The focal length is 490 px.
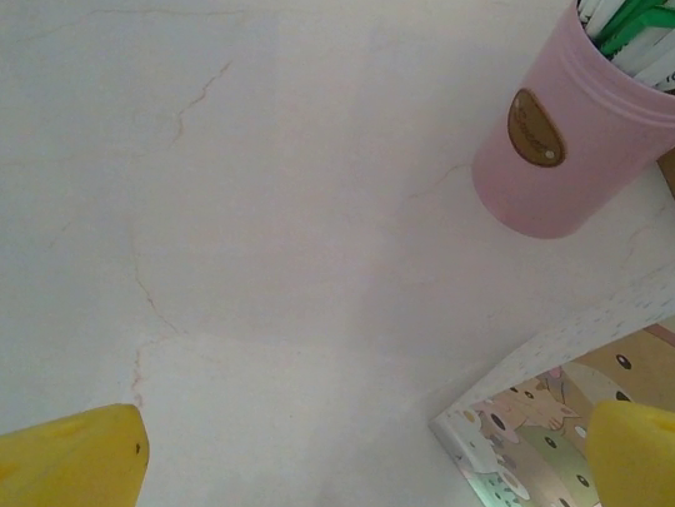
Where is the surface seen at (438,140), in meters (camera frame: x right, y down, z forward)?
(0.085, -0.094, 0.408)

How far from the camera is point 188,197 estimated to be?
1.163 ft

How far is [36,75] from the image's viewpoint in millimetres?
384

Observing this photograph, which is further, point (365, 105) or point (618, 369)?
point (365, 105)

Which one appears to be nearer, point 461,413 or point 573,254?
point 461,413

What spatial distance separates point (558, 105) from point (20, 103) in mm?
378

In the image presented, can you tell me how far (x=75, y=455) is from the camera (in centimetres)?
7.6

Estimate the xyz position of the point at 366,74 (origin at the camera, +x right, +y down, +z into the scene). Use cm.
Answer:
(2.6, -15.8, 43.0)

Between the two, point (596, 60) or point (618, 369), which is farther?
point (596, 60)

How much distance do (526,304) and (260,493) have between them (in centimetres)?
21.8

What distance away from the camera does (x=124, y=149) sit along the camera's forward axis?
36.5 centimetres

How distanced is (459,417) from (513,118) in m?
0.199

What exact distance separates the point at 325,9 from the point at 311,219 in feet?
0.751

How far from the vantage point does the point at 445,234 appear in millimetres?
369

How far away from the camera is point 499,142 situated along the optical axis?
13.78 inches

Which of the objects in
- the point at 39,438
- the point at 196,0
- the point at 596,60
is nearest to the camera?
the point at 39,438

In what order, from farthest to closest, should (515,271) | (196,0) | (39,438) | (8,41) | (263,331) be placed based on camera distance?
(196,0) > (8,41) > (515,271) > (263,331) > (39,438)

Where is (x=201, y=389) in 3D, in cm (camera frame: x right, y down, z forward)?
(-8.1, 8.2, 30.0)

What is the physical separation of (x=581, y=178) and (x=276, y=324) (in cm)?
21.8

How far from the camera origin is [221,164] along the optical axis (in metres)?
0.370

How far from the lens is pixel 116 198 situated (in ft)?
1.139

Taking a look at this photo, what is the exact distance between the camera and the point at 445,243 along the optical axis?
0.366 m

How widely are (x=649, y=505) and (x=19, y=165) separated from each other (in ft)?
1.304
